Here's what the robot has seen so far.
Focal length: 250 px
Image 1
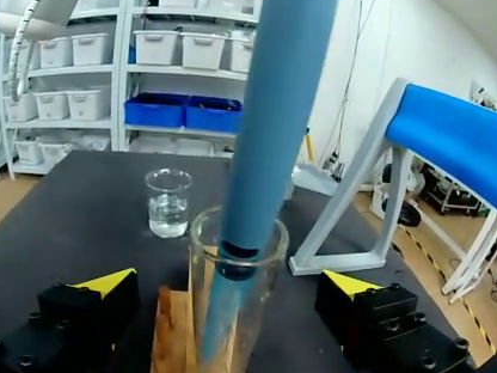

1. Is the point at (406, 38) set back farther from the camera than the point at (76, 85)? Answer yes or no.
yes
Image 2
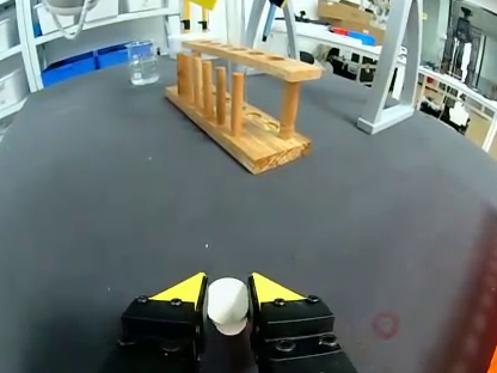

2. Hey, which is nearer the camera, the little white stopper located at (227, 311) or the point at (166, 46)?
little white stopper located at (227, 311)
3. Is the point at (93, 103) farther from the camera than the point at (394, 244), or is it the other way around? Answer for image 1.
point at (394, 244)
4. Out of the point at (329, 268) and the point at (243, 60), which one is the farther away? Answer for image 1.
point at (243, 60)
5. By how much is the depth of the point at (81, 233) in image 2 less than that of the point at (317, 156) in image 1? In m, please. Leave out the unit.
2.43
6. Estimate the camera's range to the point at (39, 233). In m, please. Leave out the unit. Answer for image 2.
0.15
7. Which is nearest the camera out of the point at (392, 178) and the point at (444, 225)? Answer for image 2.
point at (444, 225)
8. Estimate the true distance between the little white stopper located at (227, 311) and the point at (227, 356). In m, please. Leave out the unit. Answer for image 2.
0.04
